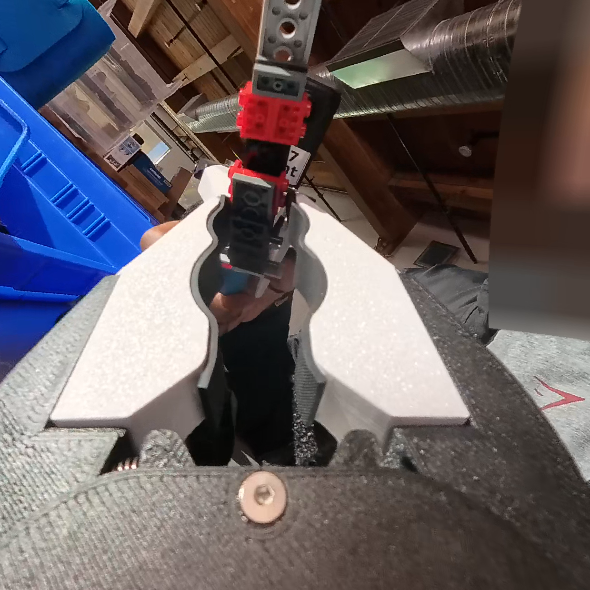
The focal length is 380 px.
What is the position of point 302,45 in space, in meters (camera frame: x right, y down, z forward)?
(0.002, -0.070, 0.098)

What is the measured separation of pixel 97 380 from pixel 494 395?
70 mm

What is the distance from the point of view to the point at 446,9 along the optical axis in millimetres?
1899

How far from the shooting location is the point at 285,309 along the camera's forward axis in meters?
0.342

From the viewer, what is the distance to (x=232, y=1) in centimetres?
322.2

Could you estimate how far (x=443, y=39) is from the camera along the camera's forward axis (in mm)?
1829

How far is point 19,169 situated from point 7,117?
0.782 ft

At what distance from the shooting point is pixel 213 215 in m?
0.113

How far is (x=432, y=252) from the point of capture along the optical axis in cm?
467.1

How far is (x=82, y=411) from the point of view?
65 millimetres

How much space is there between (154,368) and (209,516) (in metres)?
0.029

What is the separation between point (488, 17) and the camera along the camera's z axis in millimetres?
1654

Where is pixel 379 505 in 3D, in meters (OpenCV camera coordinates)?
(0.010, 0.026, 0.055)

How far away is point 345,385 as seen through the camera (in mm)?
73

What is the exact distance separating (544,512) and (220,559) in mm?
44

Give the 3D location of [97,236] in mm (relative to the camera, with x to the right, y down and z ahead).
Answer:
(-189, -57, 346)
